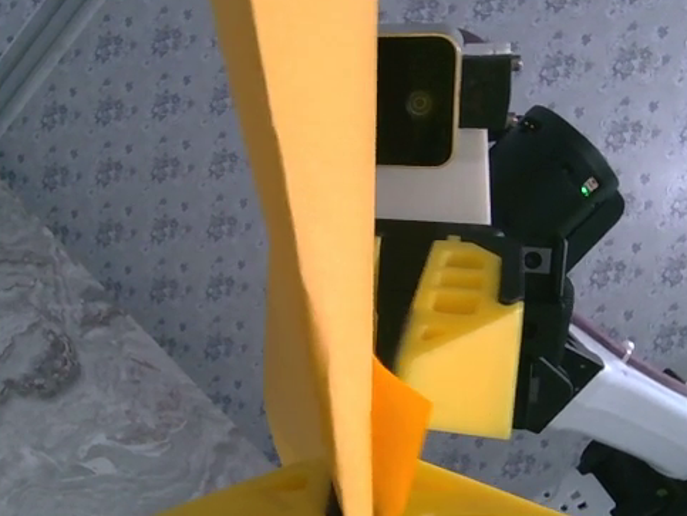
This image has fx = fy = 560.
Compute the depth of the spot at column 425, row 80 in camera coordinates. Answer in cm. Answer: About 18.0 cm.
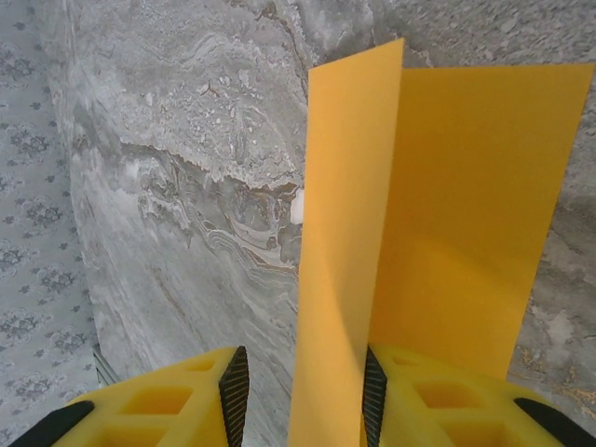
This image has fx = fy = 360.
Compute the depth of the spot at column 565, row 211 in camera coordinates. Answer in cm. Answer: About 9.5 cm.
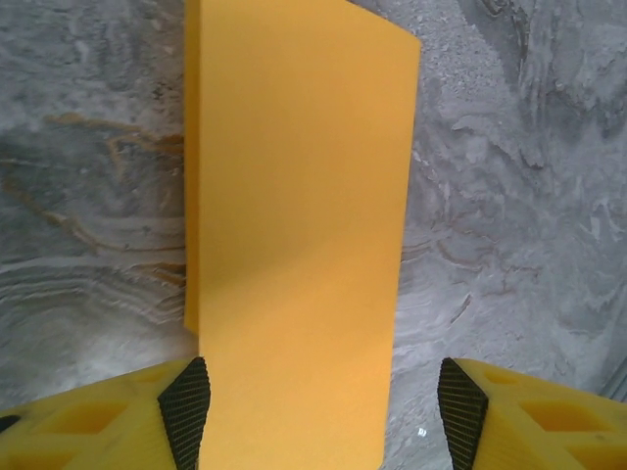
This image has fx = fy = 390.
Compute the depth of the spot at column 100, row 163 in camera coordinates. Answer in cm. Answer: About 10.1 cm.
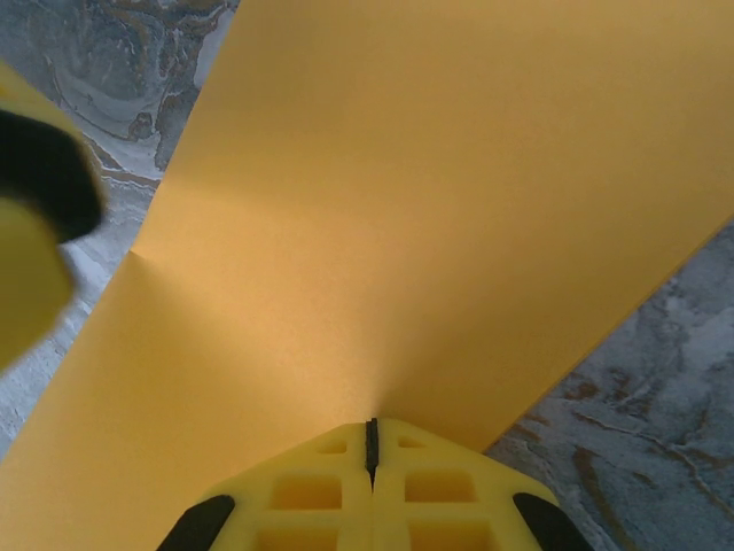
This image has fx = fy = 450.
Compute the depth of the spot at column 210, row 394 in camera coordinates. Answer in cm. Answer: About 11.5 cm.
